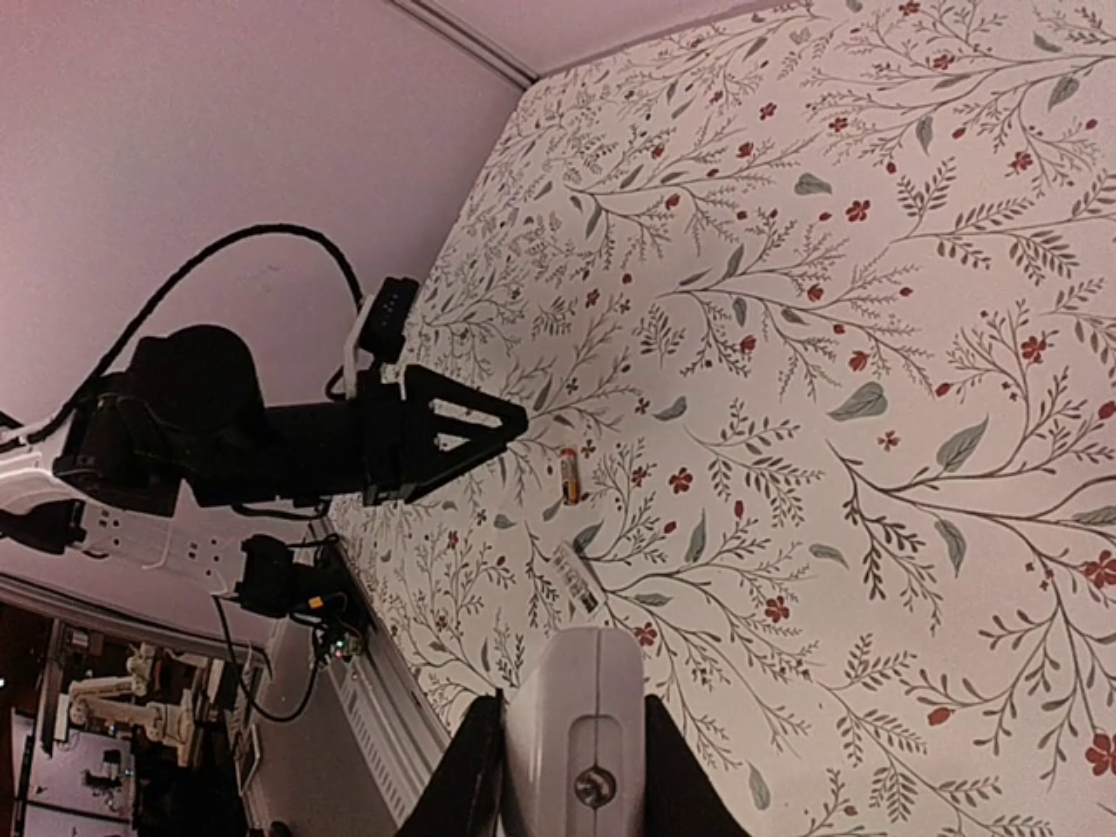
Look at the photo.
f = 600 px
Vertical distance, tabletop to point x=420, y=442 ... 142mm.
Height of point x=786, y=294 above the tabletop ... 0mm.
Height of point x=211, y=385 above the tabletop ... 259mm.
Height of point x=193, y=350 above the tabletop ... 272mm.
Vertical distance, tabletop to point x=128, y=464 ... 287mm.
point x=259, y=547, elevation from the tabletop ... 126mm.
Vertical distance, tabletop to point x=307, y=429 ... 195mm.
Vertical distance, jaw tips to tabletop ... 206mm.
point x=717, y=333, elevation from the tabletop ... 0mm.
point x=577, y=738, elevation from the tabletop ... 224mm.
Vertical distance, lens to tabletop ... 280mm.
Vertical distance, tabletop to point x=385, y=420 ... 162mm.
